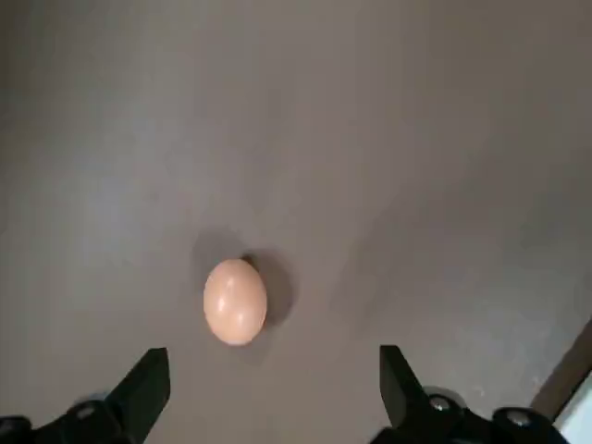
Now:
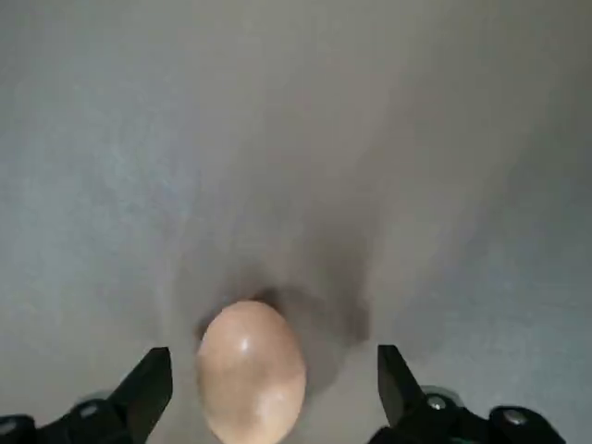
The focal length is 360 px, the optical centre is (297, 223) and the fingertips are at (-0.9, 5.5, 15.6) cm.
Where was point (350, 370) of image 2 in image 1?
[300, 307]
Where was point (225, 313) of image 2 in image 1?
[221, 265]
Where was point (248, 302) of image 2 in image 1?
[234, 258]
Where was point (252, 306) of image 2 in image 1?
[236, 260]
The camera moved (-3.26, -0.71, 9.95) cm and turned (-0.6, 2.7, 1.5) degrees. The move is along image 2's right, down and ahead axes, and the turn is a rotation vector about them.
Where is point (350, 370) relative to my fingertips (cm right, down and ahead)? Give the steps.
Match in image 1: (300, 307)
Lens distortion: small
Corrected for the turn = (300, 307) rotated by (0.6, -2.7, -1.5) degrees = (285, 303)
Shift in y = 303 - 370 = -67 px
Pixels from centre = 303 - 223 = 80 px
Depth = (focal length * move down - pixels from centre * move ahead) / shift = (360 * (-0.71) - 80 * 9.95) / (-67) = (-255.6 - 796) / (-67) = -1051.6 / (-67) = 15.7 cm
Right of the camera = (x - centre x) * depth / focal length = (350 - 297) * 15.7 / 360 = 2.3 cm
Down from the camera = (y - centre y) * depth / focal length = (370 - 223) * 15.7 / 360 = 6.4 cm
Offset = (right, down, depth) - fingertips = (2.3, 6.4, 15.7) - (-0.9, 5.5, 15.6) = (3.2, 0.9, 0.1) cm
Between the fingers? maybe
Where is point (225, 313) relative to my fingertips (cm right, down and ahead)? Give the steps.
Match in image 1: (221, 265)
Lens distortion: small
Corrected for the turn = (221, 265) rotated by (0.6, -2.7, -1.5) degrees = (204, 264)
Shift in y = 264 - 313 = -49 px
Pixels from centre = 264 - 223 = 41 px
Depth = (focal length * move down - pixels from centre * move ahead) / shift = (360 * (-0.71) - 41 * 9.95) / (-49) = (-255.6 - 407.95) / (-49) = -663.55 / (-49) = 13.5 cm
Right of the camera = (x - centre x) * depth / focal length = (225 - 297) * 13.5 / 360 = -2.7 cm
Down from the camera = (y - centre y) * depth / focal length = (313 - 223) * 13.5 / 360 = 3.4 cm
Offset = (right, down, depth) - fingertips = (-2.7, 3.4, 13.5) - (-0.9, 5.5, 15.6) = (-1.8, -2.1, -2.1) cm
Between the fingers? no
